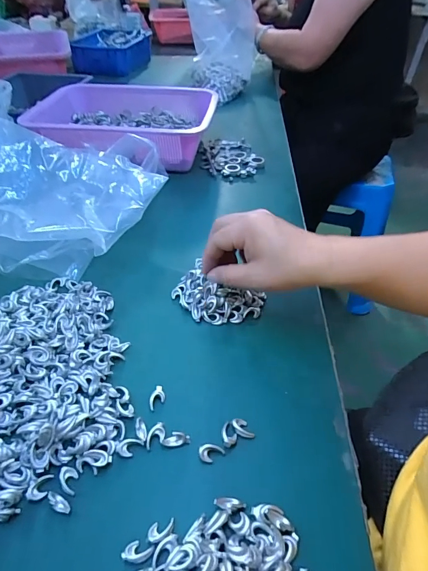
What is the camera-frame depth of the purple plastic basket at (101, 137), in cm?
66.3
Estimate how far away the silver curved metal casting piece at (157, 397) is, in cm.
31.5
